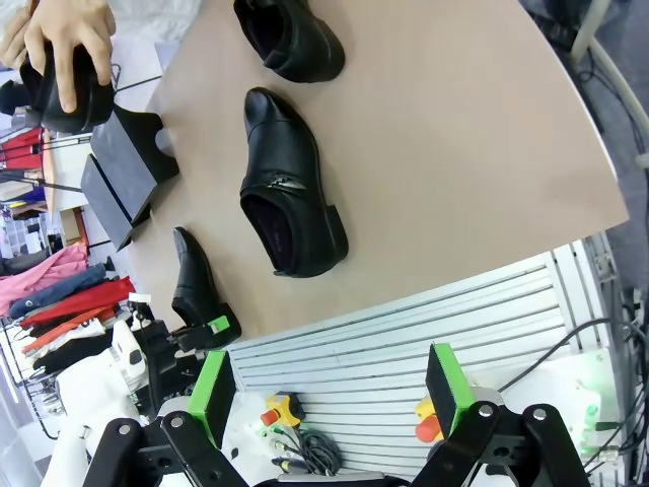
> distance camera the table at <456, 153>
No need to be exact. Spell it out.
thirty-five centimetres
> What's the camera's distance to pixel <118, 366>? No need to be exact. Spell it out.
fifty-one centimetres
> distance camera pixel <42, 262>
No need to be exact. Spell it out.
one hundred eighty-six centimetres
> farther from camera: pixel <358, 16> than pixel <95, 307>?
nope
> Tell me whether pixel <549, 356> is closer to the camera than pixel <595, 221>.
nope
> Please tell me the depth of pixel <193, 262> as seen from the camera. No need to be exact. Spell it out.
seventy-two centimetres
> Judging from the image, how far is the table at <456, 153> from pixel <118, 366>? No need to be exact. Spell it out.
fifty-seven centimetres
